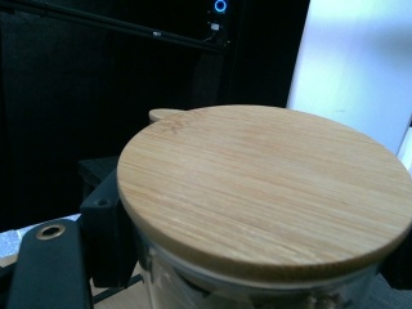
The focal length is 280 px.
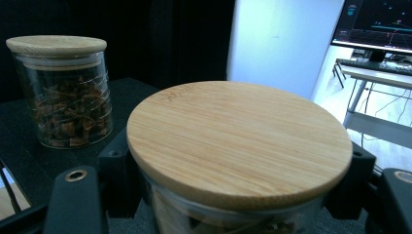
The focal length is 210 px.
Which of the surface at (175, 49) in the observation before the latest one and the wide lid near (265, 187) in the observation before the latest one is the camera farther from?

the surface at (175, 49) in the observation before the latest one

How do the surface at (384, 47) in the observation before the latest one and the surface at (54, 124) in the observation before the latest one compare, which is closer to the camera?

the surface at (54, 124) in the observation before the latest one

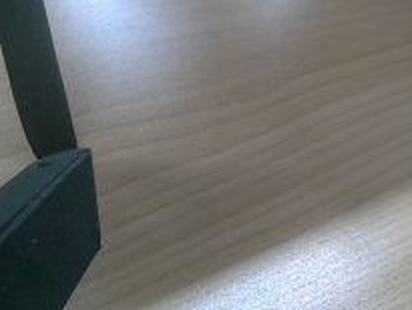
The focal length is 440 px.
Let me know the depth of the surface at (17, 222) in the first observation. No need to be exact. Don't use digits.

four feet

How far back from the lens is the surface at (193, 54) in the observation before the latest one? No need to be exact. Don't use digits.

five feet

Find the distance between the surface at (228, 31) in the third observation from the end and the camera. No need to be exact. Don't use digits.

five feet

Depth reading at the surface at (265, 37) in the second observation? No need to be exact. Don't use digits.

five feet

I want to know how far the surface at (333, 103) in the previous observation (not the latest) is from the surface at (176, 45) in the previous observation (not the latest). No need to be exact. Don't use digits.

seven feet

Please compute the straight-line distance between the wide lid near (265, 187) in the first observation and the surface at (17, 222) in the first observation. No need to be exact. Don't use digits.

five feet

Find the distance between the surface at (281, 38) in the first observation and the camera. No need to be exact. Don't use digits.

five feet

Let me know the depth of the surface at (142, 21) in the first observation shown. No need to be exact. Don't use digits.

four feet

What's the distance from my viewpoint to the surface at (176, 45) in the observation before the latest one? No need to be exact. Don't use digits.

five feet

